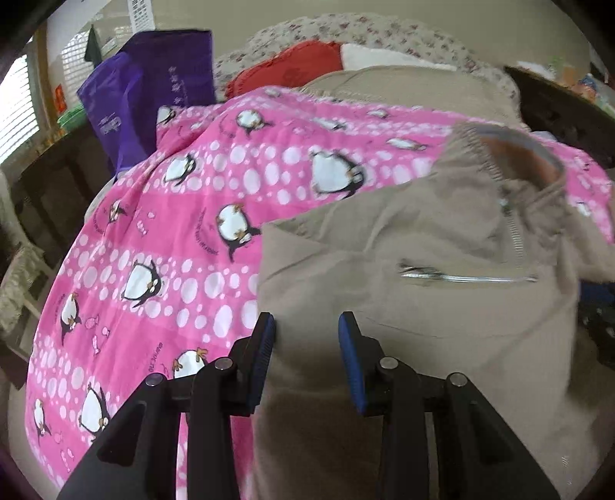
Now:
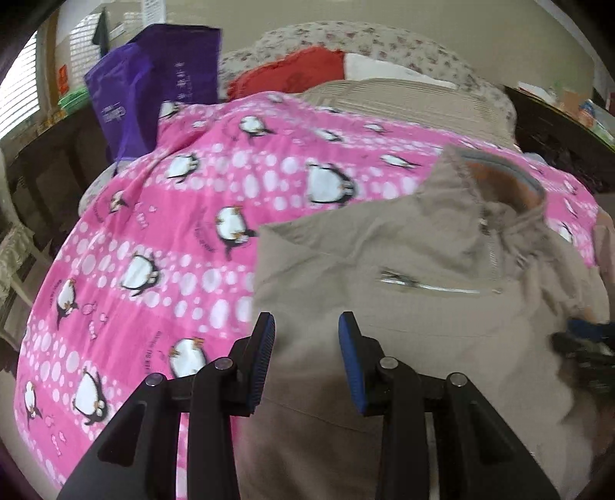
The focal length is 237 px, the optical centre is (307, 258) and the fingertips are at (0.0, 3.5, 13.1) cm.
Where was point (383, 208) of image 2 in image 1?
[395, 193]
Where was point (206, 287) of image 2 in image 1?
[208, 292]
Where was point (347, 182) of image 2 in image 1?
[355, 169]
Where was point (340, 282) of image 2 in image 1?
[353, 278]
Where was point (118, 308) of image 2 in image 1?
[120, 320]
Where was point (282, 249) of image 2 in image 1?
[287, 245]
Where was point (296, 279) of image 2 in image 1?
[303, 277]
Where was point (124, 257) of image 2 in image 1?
[125, 267]
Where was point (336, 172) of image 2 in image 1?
[342, 159]
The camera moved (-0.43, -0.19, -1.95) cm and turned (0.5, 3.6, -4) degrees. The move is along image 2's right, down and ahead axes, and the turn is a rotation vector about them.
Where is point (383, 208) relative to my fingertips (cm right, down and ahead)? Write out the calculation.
In image 1: (395, 193)
Lens distortion: small
With the camera's turn undone = (395, 193) rotated by (-0.5, -3.6, 4) degrees = (382, 202)
Disparity in y = 202 − 208 = -6 px, too small to triangulate
Depth by eye ≈ 20.7 cm
Right of the camera ≈ 7.0 cm
Down from the camera ≈ -4.6 cm
Offset = (right, down, depth) − fingertips = (7.0, -4.6, 20.7) − (0.0, 3.5, 13.1) = (7.0, -8.1, 7.6) cm
Between the fingers? no
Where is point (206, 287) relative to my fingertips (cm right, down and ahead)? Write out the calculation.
In image 1: (208, 292)
Lens distortion: small
With the camera's turn undone = (208, 292) rotated by (-0.5, -3.6, 4) degrees = (188, 287)
Disparity in x = 188 − 206 = -18 px
Pixels from centre = 188 − 307 = -119 px
Depth = (focal length × move right − pixels from centre × move ahead) / disparity = (237 × (-0.43) − (-119) × (-1.95)) / (-18) = (-101.91 − 232.05) / (-18) = -333.96 / (-18) = 18.6 cm
Right of the camera ≈ -8.6 cm
Down from the camera ≈ 2.4 cm
Offset = (right, down, depth) − fingertips = (-8.6, 2.4, 18.6) − (0.0, 3.5, 13.1) = (-8.6, -1.1, 5.5) cm
Between the fingers? no
